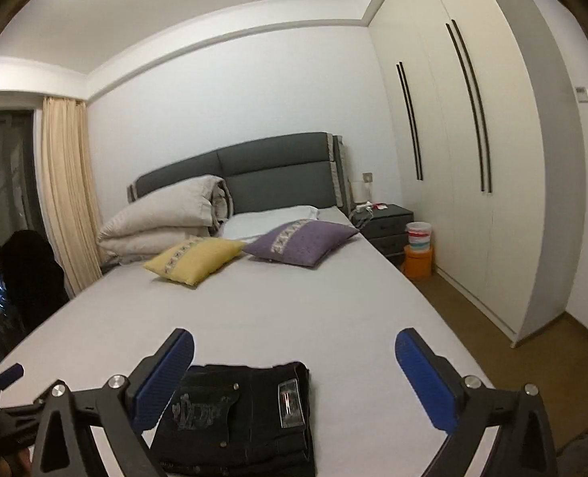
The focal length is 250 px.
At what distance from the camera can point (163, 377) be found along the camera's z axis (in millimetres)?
73

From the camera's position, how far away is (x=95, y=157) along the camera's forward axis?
1958mm

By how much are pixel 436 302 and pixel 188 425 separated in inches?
61.85

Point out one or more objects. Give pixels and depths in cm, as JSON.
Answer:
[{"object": "white wardrobe", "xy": [474, 173], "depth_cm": 112.8}, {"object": "folded beige duvet", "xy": [165, 219], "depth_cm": 143.7}, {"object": "white bed", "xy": [293, 313], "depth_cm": 68.9}, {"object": "yellow cushion", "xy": [195, 259], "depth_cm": 103.5}, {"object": "purple cushion", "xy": [303, 241], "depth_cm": 102.5}, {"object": "nightstand", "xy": [384, 227], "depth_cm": 184.0}]

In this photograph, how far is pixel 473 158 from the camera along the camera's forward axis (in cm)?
110.0

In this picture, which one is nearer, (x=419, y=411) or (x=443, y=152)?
(x=419, y=411)

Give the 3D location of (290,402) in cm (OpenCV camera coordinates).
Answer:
(-0.5, 26.2, 32.9)

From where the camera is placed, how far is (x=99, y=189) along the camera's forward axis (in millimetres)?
2047

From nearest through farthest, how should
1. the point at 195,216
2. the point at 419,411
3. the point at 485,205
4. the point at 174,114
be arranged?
1. the point at 419,411
2. the point at 485,205
3. the point at 195,216
4. the point at 174,114

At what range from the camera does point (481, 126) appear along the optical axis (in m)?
0.94

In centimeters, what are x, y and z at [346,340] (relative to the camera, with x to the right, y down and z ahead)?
(12.5, 23.8, 53.3)

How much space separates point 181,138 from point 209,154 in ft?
1.28

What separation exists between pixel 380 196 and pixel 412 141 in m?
0.62

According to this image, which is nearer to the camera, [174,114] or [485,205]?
[485,205]

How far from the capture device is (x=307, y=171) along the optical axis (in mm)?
1983

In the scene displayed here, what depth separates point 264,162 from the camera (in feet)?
6.45

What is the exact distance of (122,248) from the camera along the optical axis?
145.5 centimetres

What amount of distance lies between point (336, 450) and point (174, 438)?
26.5 cm
